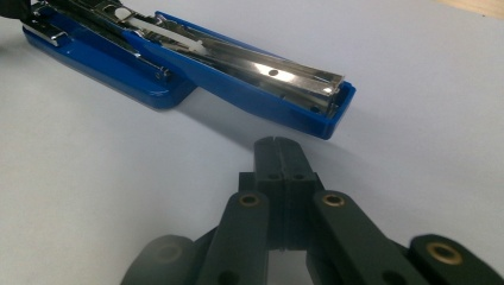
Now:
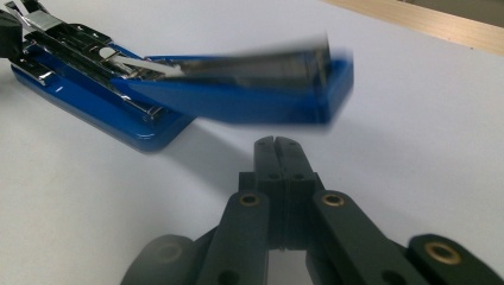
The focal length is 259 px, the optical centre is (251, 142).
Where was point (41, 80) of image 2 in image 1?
[53, 40]
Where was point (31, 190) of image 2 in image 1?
[49, 143]
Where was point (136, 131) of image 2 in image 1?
[148, 88]
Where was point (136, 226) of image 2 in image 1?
[151, 175]
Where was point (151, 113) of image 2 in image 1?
[164, 70]
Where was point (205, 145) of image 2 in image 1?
[215, 104]
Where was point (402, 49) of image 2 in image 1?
[412, 17]
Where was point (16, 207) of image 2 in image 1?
[35, 157]
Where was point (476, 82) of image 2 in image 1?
[486, 48]
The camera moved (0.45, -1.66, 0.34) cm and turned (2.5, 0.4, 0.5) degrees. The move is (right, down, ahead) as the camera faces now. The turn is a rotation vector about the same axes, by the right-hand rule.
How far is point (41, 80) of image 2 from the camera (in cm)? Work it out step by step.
Match in image 1: (53, 40)
Lens distortion: small
Without the rotation = (53, 40) rotated by (-2.5, -0.4, -0.5) degrees = (52, 54)
Disparity in y = 54 - 80 = -26 px
Pixels from centre = 54 - 142 = -88 px
Depth = (focal length · move down - pixels from centre · move ahead) / disparity = (259 · (-1.66) - (-88) · 0.34) / (-26) = (-429.94 - (-29.92)) / (-26) = -400.02 / (-26) = 15.4 cm
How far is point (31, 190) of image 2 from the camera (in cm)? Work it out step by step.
Match in image 1: (49, 143)
Lens distortion: small
Without the rotation = (49, 143) rotated by (-2.5, -0.4, -0.5) degrees = (46, 156)
Disparity in y = 156 - 190 = -34 px
Pixels from centre = 156 - 142 = 14 px
Depth = (focal length · move down - pixels from centre · move ahead) / disparity = (259 · (-1.66) - 14 · 0.34) / (-34) = (-429.94 - 4.76) / (-34) = -434.7 / (-34) = 12.8 cm
